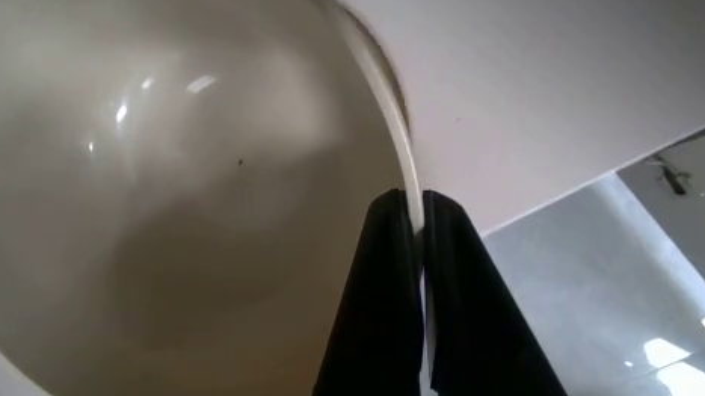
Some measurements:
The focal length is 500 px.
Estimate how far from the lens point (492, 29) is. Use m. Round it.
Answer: Its depth is about 0.18 m.
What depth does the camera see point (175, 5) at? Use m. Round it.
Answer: 0.16 m, roughly.
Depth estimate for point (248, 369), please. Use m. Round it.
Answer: 0.17 m.
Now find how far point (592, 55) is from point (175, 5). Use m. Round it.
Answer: My estimate is 0.15 m.
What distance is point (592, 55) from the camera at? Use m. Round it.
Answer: 0.18 m or so.
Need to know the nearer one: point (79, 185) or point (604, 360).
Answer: Point (79, 185), by the look of it.
